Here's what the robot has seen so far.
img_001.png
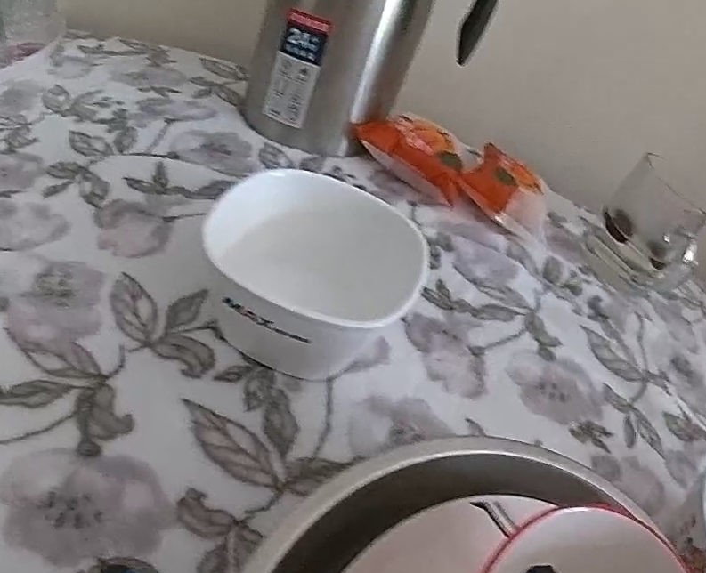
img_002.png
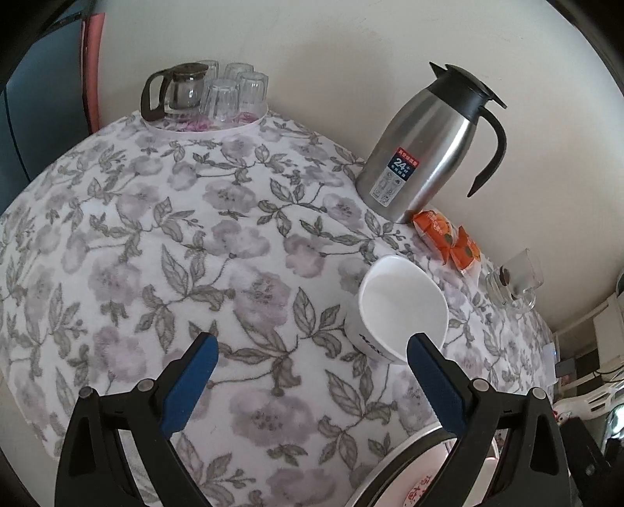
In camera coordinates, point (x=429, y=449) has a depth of 14.9 cm.
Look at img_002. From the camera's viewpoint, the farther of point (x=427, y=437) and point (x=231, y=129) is point (x=231, y=129).
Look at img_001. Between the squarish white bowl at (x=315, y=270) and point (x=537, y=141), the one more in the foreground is the squarish white bowl at (x=315, y=270).
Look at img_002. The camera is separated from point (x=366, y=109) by 39.8 cm.
